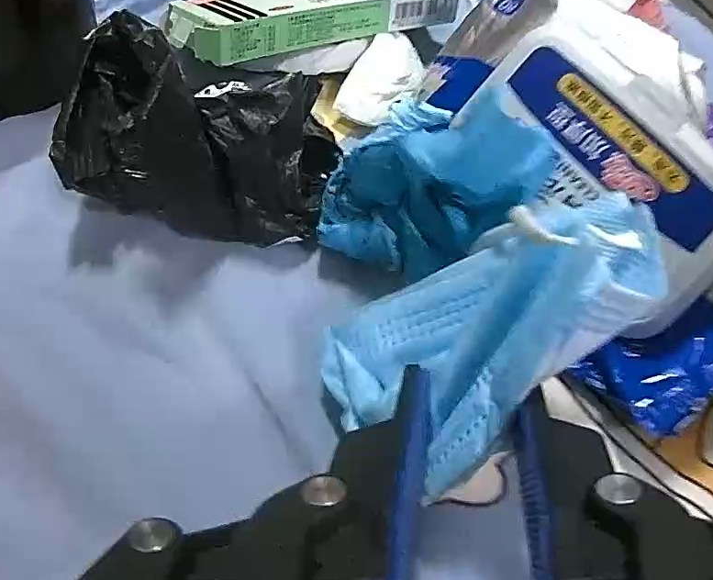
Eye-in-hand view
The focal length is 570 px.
How far into the scene is the spot at column 488, row 482, counting from the camera? Reply in plain English.
Around 14.5 cm.
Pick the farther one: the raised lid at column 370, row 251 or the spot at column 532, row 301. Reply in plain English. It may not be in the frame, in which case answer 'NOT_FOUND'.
NOT_FOUND
Locate the black plastic bag with one point. It may not be in the frame, in which case answer 'NOT_FOUND'.
column 177, row 143
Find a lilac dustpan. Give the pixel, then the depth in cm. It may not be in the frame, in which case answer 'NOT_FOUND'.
NOT_FOUND
Give the pixel coordinates of the green box. It may not be in the frame, in which case answer 'NOT_FOUND'.
column 315, row 15
The spot at column 451, row 513 from the spot at column 562, row 164, distance? Reply in plain English.
About 10.4 cm.
